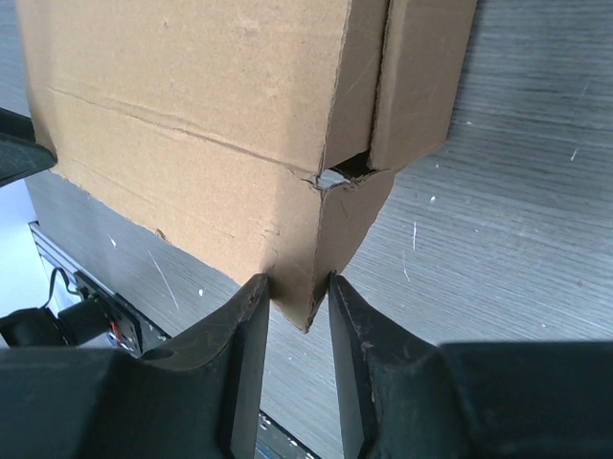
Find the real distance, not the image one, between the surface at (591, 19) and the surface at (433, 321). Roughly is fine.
16cm.
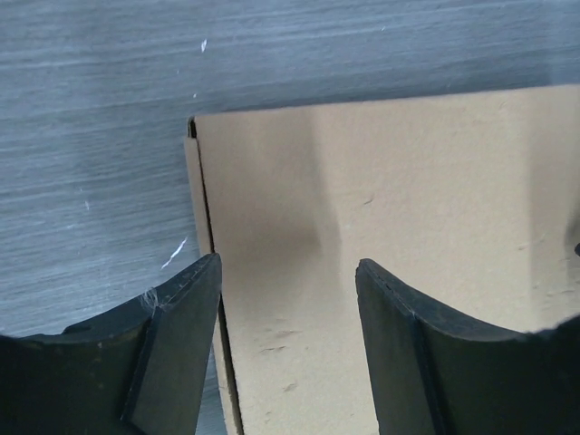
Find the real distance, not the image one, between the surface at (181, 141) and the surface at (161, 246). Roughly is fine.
6cm.
